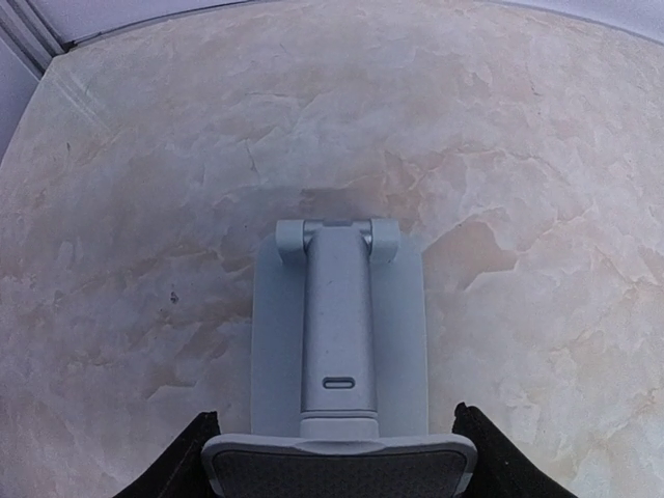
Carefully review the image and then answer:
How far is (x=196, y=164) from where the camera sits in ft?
0.591

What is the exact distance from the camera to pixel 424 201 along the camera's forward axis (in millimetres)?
163

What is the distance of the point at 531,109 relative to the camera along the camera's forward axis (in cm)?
17.6

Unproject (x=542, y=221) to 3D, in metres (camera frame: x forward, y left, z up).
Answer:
(0.155, -0.100, 0.013)

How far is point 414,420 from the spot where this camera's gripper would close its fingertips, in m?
0.048

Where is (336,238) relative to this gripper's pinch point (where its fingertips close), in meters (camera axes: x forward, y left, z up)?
(0.033, 0.000, 0.055)

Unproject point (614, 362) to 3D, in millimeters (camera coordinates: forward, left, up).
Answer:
(130, -131, -53)

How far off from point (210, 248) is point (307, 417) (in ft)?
0.335

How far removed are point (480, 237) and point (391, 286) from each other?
0.049 meters

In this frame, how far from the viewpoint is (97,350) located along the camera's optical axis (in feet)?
0.499

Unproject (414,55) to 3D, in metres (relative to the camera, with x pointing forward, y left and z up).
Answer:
(0.194, -0.048, 0.115)

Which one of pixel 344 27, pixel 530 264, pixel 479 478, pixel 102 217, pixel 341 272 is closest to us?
pixel 479 478

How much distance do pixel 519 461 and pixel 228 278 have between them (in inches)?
5.25

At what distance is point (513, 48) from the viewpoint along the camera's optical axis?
19.3 cm

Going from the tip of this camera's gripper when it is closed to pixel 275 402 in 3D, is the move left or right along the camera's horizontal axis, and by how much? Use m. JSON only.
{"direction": "left", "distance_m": 0.024}

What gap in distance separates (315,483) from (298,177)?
0.134 meters

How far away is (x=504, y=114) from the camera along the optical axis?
0.176 meters

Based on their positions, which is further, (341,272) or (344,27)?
(344,27)

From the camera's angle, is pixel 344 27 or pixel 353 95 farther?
pixel 344 27

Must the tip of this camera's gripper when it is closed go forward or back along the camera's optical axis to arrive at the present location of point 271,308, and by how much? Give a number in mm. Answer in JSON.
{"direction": "forward", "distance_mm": 50}

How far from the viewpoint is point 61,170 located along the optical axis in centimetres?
19.2

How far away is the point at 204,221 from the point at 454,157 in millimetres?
125

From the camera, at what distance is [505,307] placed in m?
0.144

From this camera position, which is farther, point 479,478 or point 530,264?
point 530,264

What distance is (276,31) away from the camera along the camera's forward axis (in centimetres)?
21.0

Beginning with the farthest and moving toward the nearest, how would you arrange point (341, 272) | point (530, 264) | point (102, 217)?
1. point (102, 217)
2. point (530, 264)
3. point (341, 272)

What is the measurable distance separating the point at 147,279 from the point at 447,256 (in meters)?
0.140
